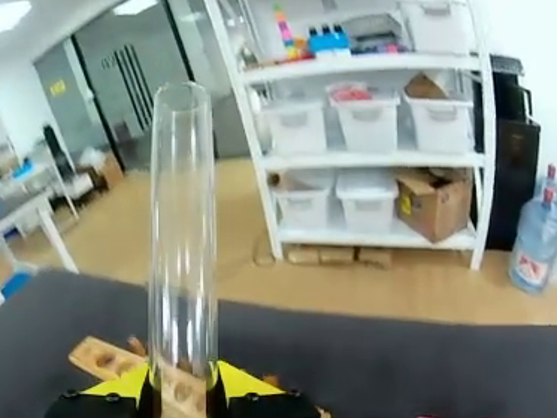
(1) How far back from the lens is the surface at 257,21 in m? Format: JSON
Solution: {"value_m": 1.59}
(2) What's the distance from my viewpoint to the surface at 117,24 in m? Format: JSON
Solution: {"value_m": 2.87}
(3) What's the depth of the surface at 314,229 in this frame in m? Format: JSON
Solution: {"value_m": 1.63}
